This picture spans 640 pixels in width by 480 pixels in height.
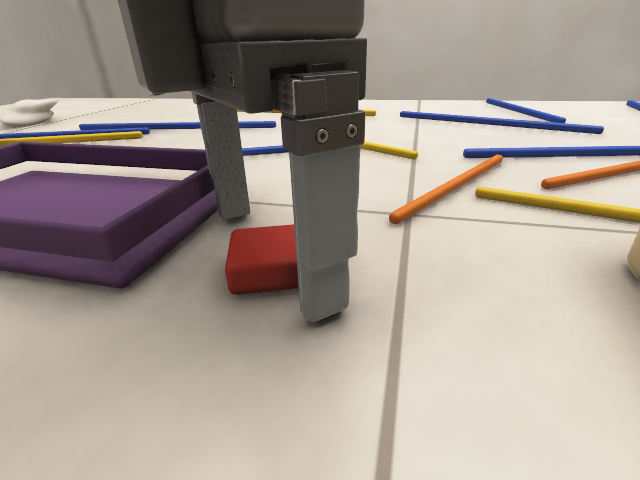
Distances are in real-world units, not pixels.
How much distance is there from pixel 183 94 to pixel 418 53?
1330 millimetres

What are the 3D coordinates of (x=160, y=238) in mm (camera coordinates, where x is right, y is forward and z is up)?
(-95, 214, 1)

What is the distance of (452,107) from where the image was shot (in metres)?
0.627

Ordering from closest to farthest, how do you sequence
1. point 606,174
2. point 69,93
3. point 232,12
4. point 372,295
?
point 232,12
point 372,295
point 606,174
point 69,93

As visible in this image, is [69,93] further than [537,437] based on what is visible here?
Yes

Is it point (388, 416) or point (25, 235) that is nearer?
point (388, 416)

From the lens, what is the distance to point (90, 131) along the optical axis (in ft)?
1.626

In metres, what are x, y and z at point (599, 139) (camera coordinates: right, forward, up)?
(0.321, 0.413, 0.115)

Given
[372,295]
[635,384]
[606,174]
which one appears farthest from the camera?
[606,174]

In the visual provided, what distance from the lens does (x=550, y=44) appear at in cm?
157.4

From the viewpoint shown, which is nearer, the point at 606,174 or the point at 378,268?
the point at 378,268

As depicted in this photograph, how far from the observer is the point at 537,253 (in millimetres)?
202

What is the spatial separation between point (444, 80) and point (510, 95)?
0.314 meters

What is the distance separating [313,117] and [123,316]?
127mm

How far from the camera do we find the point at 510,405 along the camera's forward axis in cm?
12.0

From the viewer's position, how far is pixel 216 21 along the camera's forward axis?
111 millimetres

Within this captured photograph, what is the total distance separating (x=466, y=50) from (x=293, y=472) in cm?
194.5

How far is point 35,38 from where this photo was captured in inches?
70.23

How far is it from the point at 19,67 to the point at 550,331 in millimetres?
2367

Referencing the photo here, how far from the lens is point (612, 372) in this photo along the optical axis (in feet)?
0.428

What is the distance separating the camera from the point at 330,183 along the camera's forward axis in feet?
0.397

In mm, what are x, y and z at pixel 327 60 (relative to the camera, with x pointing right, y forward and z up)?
(2, 118, 59)

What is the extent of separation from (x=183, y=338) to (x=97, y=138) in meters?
0.436
